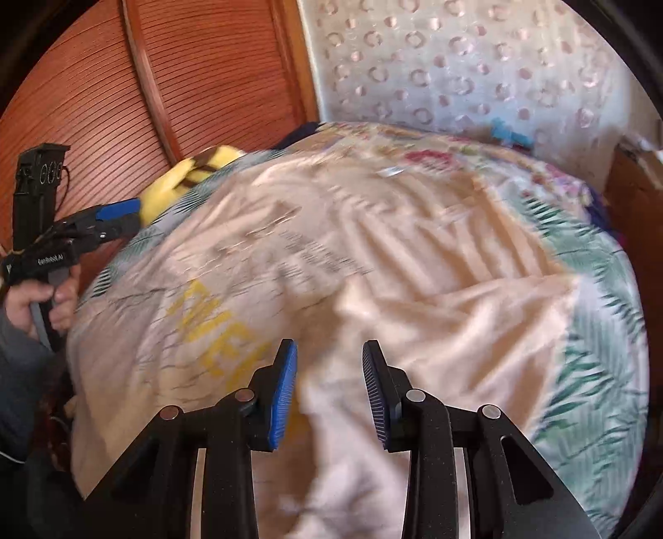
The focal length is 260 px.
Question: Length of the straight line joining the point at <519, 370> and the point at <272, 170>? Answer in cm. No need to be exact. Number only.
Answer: 43

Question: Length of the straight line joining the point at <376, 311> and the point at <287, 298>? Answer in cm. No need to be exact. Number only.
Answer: 8

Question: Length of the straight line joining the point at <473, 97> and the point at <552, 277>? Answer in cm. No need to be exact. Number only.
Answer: 180

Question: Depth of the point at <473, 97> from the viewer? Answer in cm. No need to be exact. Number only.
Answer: 122

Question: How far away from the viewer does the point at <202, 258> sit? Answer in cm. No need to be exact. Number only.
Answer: 28

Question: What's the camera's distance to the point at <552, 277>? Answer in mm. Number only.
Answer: 181

